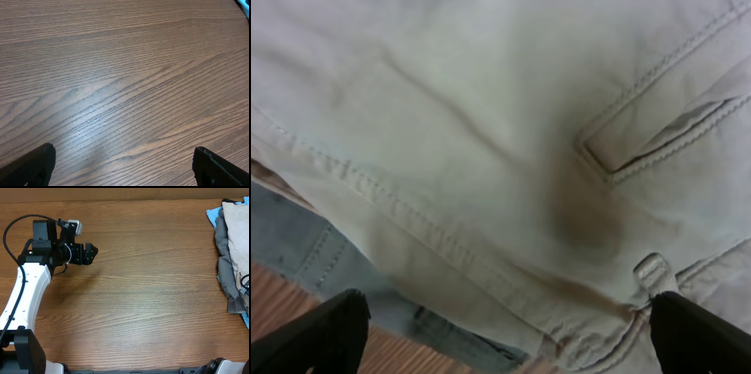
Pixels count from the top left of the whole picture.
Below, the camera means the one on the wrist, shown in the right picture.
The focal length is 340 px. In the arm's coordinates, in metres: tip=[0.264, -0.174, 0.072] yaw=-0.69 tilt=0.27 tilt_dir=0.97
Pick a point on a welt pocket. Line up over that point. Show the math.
Welt pocket: pixel (657, 130)
Spot straight below the gripper: (508, 286)
Gap right in the picture ≈ 0.045 m
Gap up in the picture ≈ 0.049 m
Picture right, in the arm's axes = (cos(yaw), sin(yaw)) = (cos(-0.69), sin(-0.69)) = (0.771, -0.637)
Picture up, in the arm's axes = (-sin(yaw), cos(yaw)) = (0.637, 0.771)
Move = gap right · picture right + gap up · picture up = 0.045 · (0.771, -0.637) + 0.049 · (0.637, 0.771) = (0.066, 0.009) m
Target = tip + move = (0.264, -0.174) + (0.066, 0.009) = (0.330, -0.165) m
Length of the move = √(0.066² + 0.009²) = 0.067 m
Lined up before moving (within 0.02 m)? 0.067 ≥ 0.02, so no
